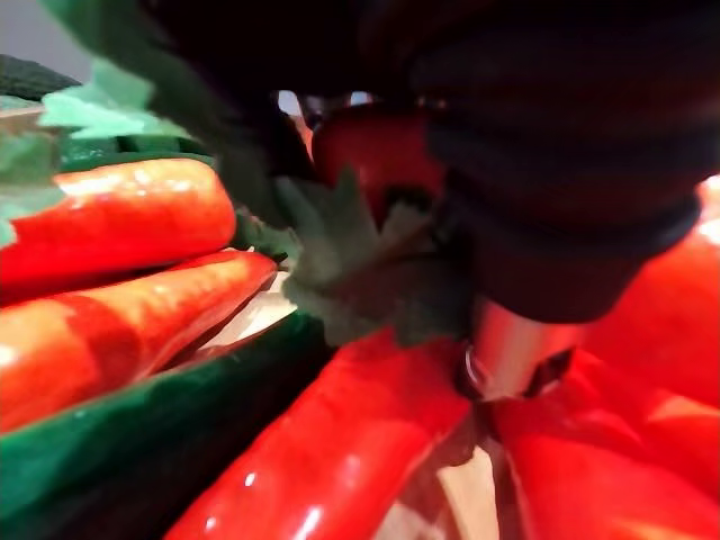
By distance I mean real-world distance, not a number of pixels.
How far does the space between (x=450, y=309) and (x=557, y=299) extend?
3.1 centimetres

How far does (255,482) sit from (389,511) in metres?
0.03

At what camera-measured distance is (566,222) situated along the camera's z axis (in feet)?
0.15

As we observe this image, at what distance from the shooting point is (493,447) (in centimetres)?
9.7

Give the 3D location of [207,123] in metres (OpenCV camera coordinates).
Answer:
(-0.035, -0.033, 0.073)

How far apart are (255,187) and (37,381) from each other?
0.07 metres

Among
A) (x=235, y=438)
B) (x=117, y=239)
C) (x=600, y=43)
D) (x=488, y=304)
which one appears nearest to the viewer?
(x=600, y=43)

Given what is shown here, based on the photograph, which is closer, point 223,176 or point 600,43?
point 600,43

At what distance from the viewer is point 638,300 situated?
8.2 centimetres

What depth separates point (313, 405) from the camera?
83 mm

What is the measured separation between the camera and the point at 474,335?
0.07 metres

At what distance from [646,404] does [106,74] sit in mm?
152

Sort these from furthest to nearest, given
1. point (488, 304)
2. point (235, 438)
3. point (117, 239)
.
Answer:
1. point (117, 239)
2. point (235, 438)
3. point (488, 304)

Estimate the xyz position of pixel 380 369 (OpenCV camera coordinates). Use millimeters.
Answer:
(3, 23, 88)

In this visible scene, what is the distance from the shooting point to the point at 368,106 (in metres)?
0.07

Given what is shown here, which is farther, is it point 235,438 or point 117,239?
point 117,239

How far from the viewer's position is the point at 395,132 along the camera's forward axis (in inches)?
2.63

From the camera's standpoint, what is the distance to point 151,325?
11.2cm

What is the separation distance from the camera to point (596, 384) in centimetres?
8.9

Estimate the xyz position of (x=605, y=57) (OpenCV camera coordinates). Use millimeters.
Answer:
(23, -22, 34)

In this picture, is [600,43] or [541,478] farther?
[541,478]

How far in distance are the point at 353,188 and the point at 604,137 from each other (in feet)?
0.15

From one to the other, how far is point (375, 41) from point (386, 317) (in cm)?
6.1
